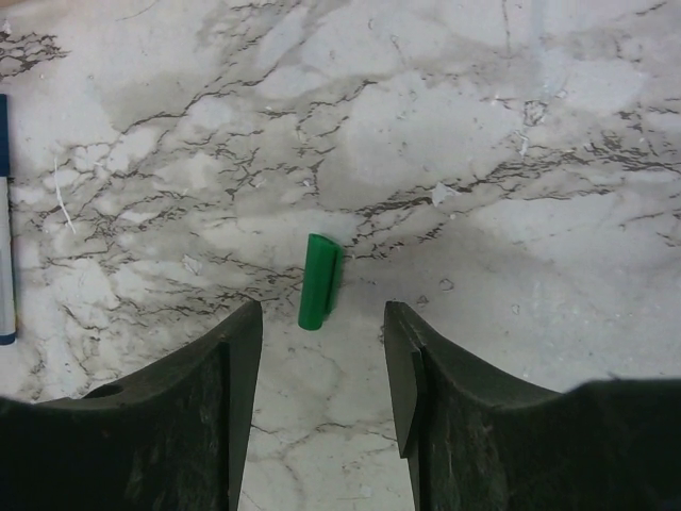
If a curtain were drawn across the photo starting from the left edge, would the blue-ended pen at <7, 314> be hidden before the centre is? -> yes
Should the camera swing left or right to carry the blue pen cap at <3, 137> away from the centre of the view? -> right
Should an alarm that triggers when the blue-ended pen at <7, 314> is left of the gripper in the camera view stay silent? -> no
